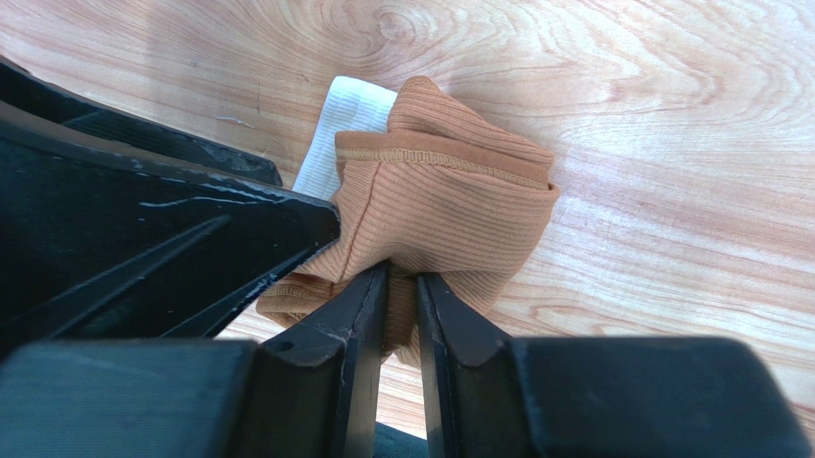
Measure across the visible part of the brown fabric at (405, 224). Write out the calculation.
True size ≈ 6.2 cm
Opposite edges: (335, 192), (513, 275)
Size in the image = √((513 − 335)² + (275 − 192)²) = 196 px
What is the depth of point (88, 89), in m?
0.189
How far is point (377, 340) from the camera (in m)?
0.122
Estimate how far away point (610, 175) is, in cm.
14.5
